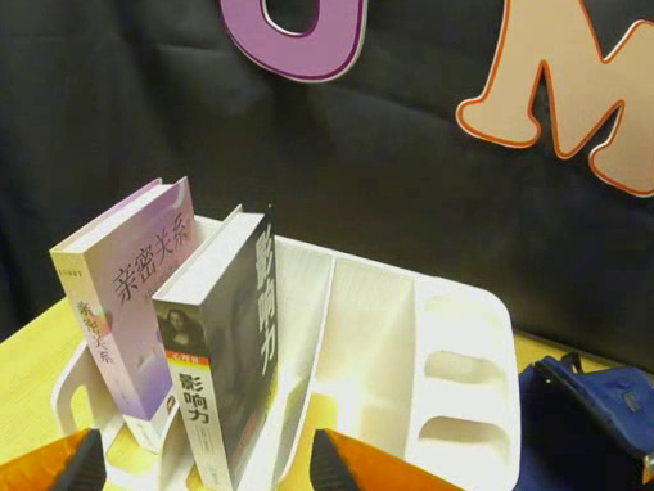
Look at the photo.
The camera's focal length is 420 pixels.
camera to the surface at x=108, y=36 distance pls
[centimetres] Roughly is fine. 46
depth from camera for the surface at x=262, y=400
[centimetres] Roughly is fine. 36
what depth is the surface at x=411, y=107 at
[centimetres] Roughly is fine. 49
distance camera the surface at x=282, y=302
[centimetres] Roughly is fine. 42
